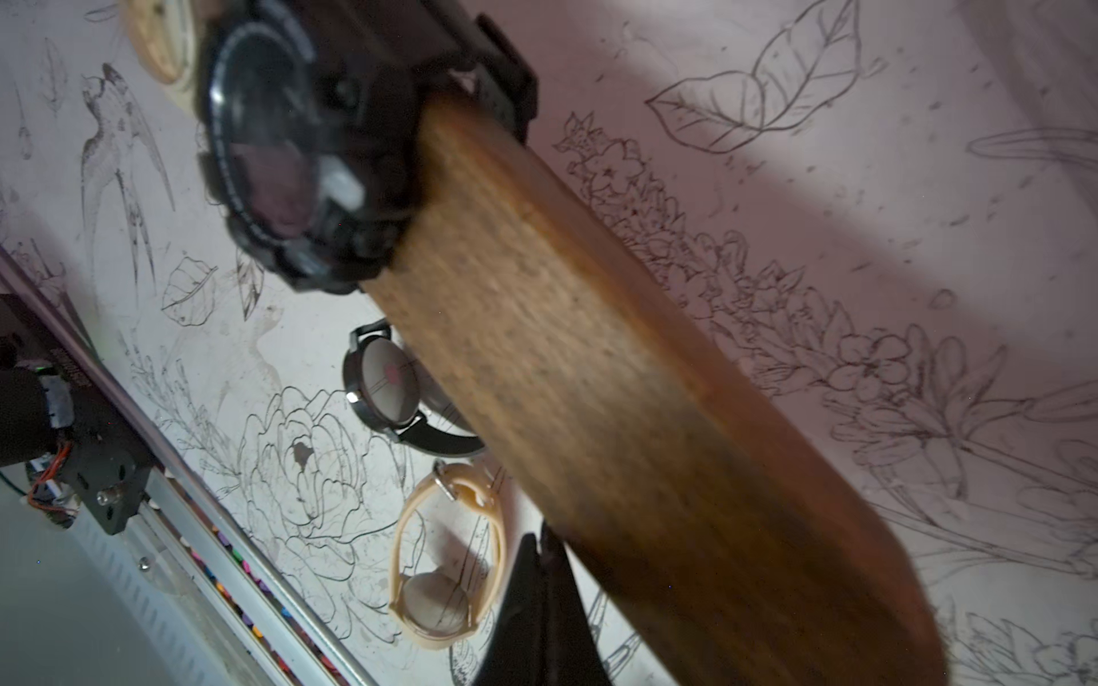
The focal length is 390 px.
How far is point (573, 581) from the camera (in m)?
0.077
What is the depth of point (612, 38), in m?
0.147
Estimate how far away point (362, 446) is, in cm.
20.3
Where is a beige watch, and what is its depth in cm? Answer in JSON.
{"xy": [436, 613], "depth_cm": 16.8}
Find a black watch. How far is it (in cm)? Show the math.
Pixel: (383, 387)
Opposite edges: (350, 340), (441, 456)
Size in the image = sqrt((441 - 350)^2 + (456 - 340)^2) = 147 px
Physical size ≈ 5.7 cm
Depth = focal length * physical size / size in the image = 390 * 5.7 / 147 = 15.1 cm
